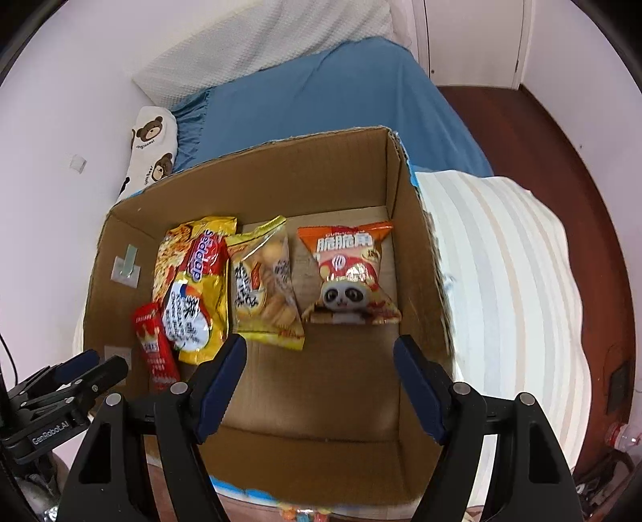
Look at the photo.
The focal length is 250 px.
Q: What is the depth value of pixel x=425, y=248? Roughly is fine.
A: The depth is 14 centimetres.
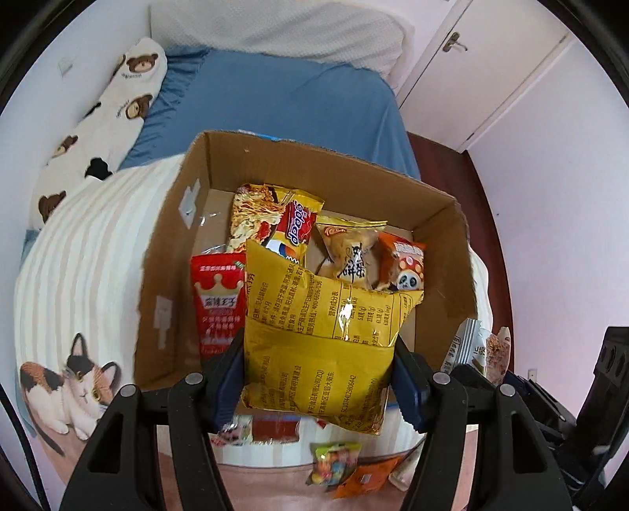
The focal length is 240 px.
Q: What is the depth value of pixel x=485, y=194? Roughly is fine.
A: The depth is 166 centimetres.
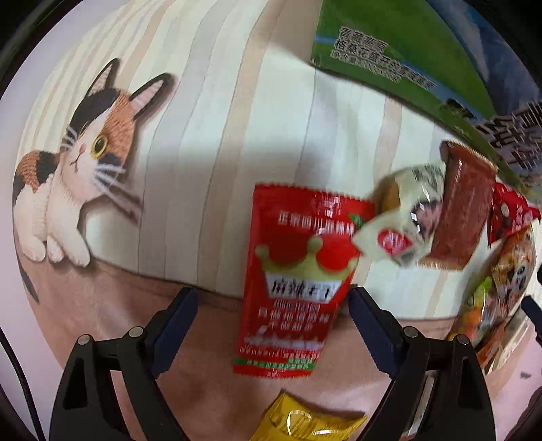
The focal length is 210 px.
Q: What is the depth value of pixel x=203, y=240? Roughly is fine.
A: The depth is 9 centimetres.
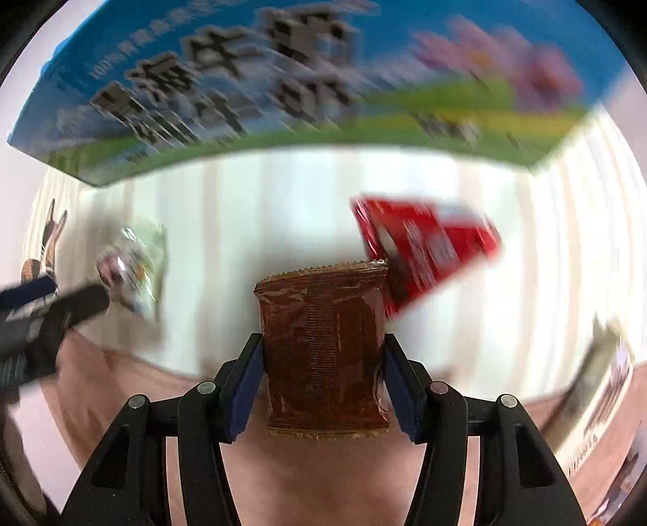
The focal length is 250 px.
Q: What is the depth value of pixel x=517, y=185? Roughly is fine.
A: The depth is 10 centimetres.
